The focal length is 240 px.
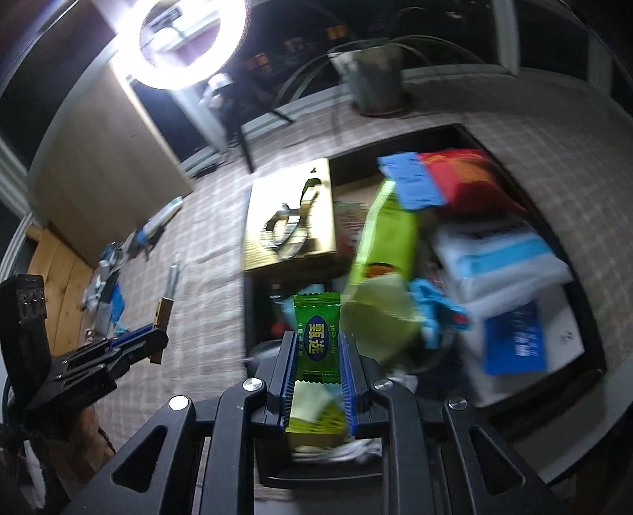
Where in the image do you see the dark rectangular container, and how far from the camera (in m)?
(248,305), 0.230 m

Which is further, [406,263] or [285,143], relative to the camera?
[285,143]

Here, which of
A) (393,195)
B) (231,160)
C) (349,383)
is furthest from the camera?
(231,160)

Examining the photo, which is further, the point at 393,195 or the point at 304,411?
the point at 393,195

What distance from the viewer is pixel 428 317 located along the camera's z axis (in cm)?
14.3

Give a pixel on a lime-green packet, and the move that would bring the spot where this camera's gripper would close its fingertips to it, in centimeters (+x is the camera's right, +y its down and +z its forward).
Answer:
(386, 238), offset (5.3, -6.4, 5.5)

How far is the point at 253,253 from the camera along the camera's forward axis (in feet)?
0.746

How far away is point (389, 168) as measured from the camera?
7.98 inches

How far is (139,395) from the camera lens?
28.9 centimetres

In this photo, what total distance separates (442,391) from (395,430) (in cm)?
12.1

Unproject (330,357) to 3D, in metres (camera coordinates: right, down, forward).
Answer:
(0.007, 0.042, 0.116)

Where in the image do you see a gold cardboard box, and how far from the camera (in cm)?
(289, 222), 20.5 cm

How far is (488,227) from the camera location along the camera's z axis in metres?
0.177

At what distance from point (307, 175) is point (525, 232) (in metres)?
0.227

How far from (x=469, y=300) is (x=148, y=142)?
606 mm

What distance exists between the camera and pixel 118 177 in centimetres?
41.7

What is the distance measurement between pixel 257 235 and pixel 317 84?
47.9cm

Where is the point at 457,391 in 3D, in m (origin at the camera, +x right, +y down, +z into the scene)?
(0.102, 0.085, 0.140)

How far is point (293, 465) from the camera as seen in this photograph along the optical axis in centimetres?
16.7

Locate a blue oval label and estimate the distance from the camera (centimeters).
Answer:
[317,337], 12.1 centimeters

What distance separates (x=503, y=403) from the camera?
128mm
